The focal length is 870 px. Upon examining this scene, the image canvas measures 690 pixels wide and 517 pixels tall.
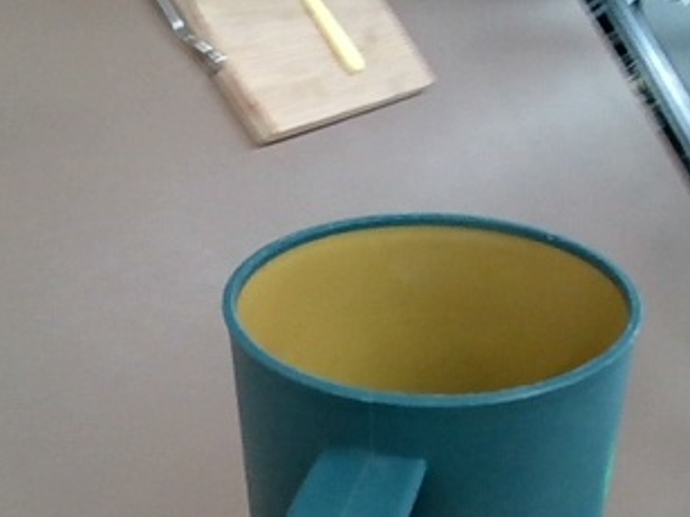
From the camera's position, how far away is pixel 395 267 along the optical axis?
0.192 m

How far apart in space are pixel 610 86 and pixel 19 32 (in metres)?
1.322

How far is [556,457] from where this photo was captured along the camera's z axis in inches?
5.54

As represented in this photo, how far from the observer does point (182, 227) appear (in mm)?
538

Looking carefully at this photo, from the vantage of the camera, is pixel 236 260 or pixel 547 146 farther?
pixel 547 146

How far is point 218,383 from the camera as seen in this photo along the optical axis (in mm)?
494

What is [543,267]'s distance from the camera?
0.181 metres

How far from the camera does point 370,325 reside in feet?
0.635

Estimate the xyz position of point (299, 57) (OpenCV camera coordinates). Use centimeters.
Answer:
(-3.6, -16.3, 72.2)

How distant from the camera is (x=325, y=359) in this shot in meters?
0.190

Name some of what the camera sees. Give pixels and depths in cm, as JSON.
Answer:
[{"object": "cup", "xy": [431, 437], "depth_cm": 13.4}]

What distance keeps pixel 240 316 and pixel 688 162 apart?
221.0 centimetres

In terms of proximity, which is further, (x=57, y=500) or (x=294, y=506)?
(x=57, y=500)

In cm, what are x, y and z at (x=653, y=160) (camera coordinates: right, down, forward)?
(58.5, -18.6, 163.0)

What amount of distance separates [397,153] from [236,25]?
208 millimetres

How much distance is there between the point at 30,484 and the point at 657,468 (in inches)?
28.71

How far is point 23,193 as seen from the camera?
1.504 ft

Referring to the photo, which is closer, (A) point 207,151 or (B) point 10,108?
(B) point 10,108
